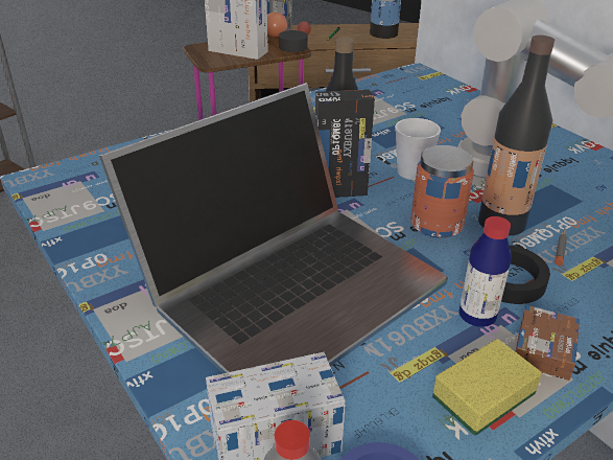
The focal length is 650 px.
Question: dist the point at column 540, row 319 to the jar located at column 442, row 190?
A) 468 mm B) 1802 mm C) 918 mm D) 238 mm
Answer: D

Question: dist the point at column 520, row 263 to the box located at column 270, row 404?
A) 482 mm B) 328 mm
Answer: A

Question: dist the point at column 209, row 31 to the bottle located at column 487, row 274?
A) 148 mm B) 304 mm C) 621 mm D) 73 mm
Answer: C

